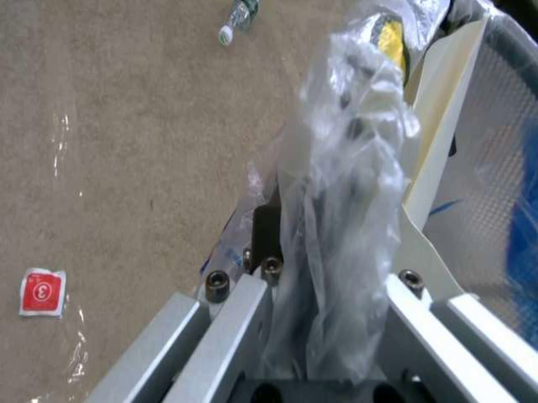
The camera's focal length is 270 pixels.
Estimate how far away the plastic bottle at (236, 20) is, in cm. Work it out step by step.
Real span ≈ 5.5 cm
Edges: (229, 17), (249, 26)
Span in pixels = √((249 − 229)² + (26 − 17)²) = 22 px
Distance from the camera = focal length × real span / span in pixels = 270 × 5.5 / 22 = 67.5 cm
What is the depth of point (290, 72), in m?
0.779
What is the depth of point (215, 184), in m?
0.556
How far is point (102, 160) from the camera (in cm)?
48.3
